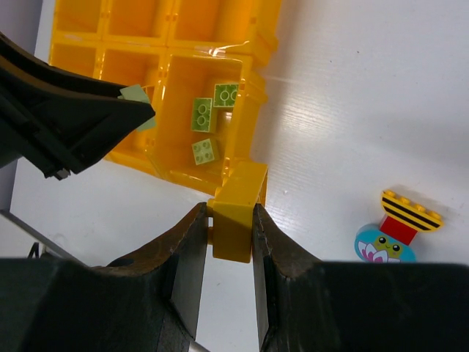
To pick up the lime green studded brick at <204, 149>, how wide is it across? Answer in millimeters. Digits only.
35
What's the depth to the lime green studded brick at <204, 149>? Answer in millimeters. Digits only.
409
